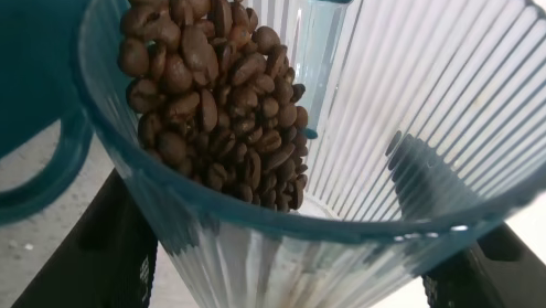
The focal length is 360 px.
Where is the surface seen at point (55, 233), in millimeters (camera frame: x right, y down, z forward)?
(-129, 47, 203)

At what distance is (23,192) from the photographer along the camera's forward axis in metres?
0.10

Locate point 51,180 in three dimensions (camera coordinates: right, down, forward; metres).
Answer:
(-0.070, 0.008, 0.109)

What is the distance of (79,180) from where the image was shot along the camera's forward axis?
0.697 ft

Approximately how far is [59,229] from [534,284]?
0.22m

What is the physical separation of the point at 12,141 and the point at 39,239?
11.9 centimetres

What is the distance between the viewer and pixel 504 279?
7.6cm

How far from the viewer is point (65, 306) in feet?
0.21

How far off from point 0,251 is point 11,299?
0.03 meters

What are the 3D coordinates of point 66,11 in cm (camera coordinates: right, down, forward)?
(-8.3, -5.7, 14.0)

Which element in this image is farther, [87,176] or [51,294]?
[87,176]

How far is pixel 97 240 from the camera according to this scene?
0.249 ft

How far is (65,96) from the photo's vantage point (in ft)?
0.38

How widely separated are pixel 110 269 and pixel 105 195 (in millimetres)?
23

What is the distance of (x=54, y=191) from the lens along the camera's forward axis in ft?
0.36

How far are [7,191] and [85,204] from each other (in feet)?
0.42

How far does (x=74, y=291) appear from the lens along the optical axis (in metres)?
0.07

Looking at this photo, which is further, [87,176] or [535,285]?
[87,176]

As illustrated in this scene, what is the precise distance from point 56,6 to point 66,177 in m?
0.08

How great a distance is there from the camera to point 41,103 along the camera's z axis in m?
0.11
